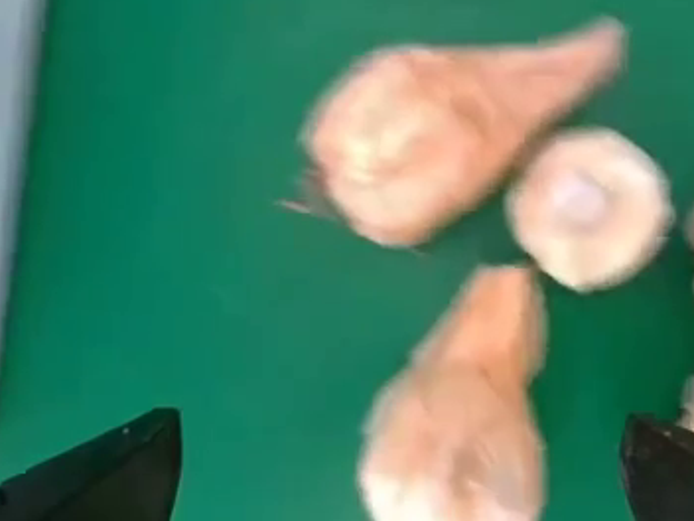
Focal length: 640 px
Question: For a 7 cm opening, is the garlic located at [588, 196] narrow enough?
Answer: yes

